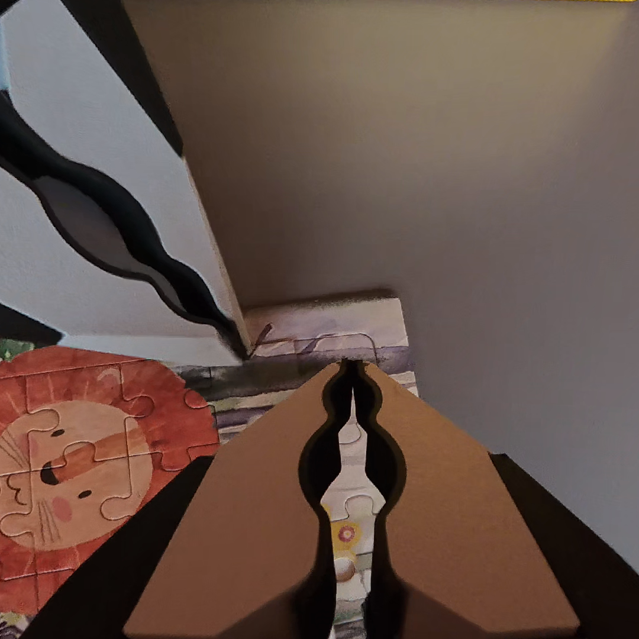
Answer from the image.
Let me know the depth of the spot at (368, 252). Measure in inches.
Roughly 8 in.
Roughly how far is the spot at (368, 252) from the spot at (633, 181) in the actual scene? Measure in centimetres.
It's about 13 cm.
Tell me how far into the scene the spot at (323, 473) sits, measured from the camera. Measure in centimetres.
Roughly 10 cm from the viewpoint.
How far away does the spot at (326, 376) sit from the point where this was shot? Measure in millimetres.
Around 123 mm.
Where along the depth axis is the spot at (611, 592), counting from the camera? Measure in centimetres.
6 cm.
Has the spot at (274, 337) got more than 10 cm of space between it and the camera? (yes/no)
Yes.
